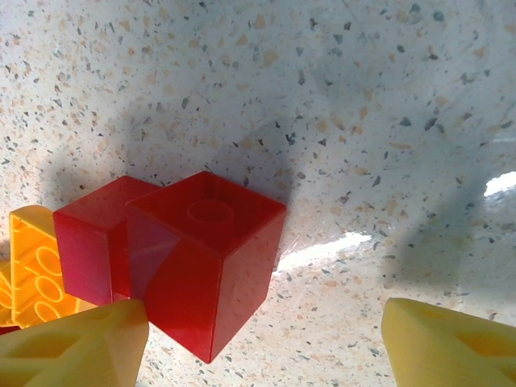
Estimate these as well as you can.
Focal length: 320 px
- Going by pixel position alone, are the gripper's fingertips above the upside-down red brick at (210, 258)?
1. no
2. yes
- 1
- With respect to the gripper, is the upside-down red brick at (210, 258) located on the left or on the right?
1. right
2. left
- 2
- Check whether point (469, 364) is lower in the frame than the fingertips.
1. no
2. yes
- 2
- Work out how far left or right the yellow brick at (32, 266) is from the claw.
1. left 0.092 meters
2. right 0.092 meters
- 1
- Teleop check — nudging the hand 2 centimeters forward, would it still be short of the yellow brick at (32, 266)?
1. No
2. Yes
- 2
